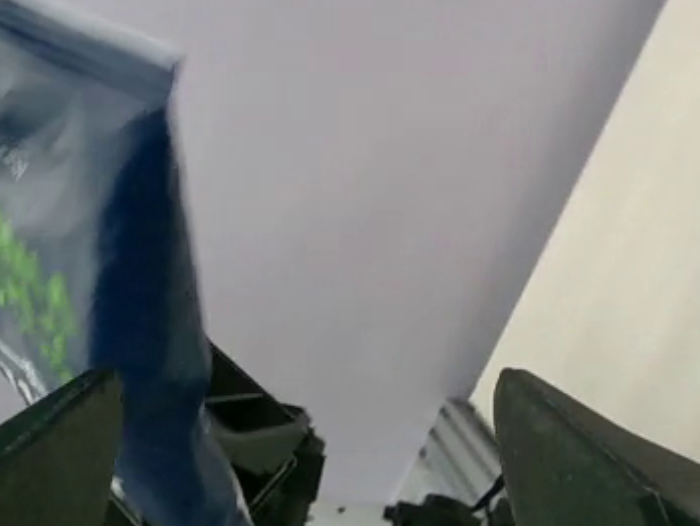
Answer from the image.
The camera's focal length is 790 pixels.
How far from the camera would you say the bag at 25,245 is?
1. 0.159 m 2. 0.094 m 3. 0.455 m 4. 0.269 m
1
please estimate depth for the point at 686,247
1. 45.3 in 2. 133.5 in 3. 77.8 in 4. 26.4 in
4
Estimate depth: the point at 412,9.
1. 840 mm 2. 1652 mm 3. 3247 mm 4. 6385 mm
1
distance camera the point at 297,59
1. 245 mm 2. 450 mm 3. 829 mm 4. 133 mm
3
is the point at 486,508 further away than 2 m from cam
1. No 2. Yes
1
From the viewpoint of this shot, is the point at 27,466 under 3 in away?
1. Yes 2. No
2
